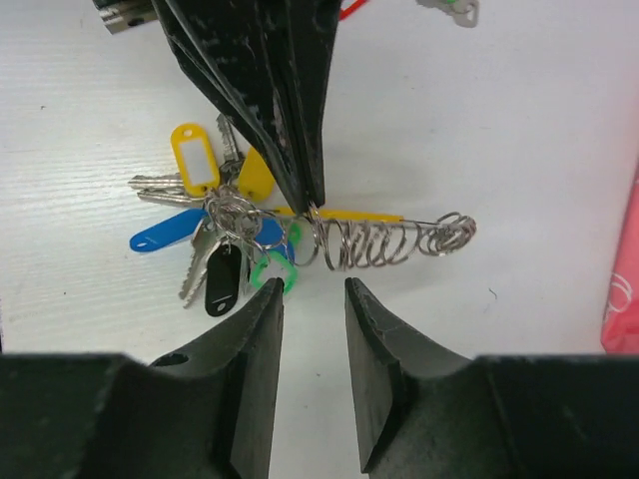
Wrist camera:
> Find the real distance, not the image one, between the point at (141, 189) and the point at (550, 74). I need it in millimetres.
314 millimeters
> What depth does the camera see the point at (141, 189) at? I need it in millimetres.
233 millimeters
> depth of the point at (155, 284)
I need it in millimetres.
230 millimeters
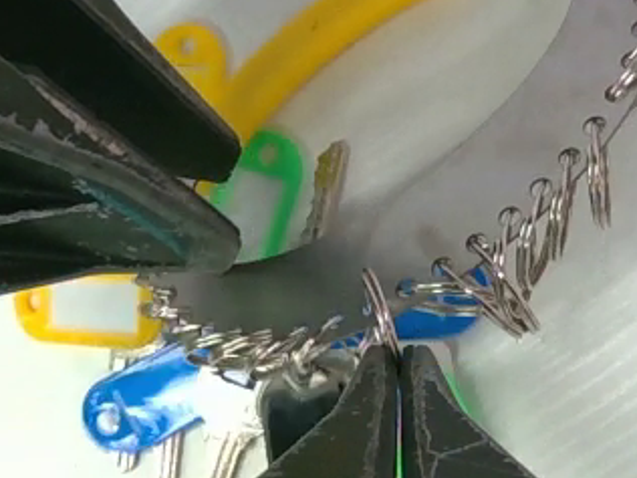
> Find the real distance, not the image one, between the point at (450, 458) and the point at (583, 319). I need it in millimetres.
106 millimeters
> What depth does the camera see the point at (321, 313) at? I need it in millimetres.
173 millimeters
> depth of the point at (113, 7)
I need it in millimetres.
158 millimeters
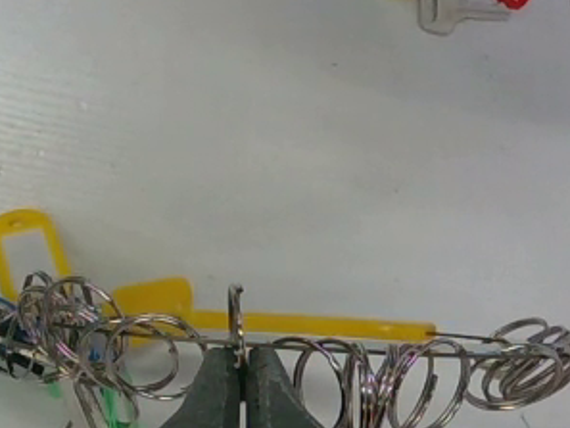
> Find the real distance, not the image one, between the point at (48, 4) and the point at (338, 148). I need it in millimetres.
124 millimeters
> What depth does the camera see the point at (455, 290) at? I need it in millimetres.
325 millimeters
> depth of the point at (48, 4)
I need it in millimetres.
272 millimeters
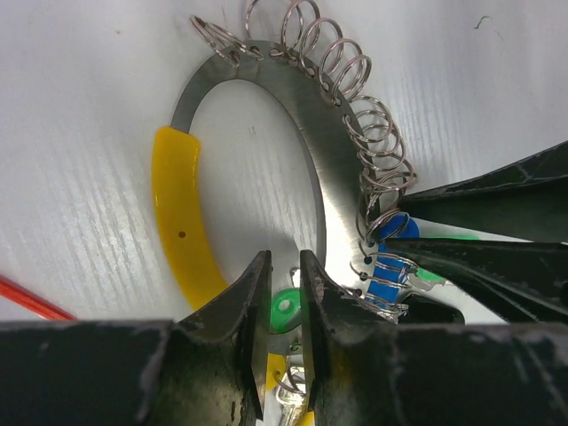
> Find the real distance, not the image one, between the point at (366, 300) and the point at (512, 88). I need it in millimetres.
130 millimeters
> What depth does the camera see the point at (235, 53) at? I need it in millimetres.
132 millimeters
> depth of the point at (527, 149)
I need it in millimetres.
184 millimeters
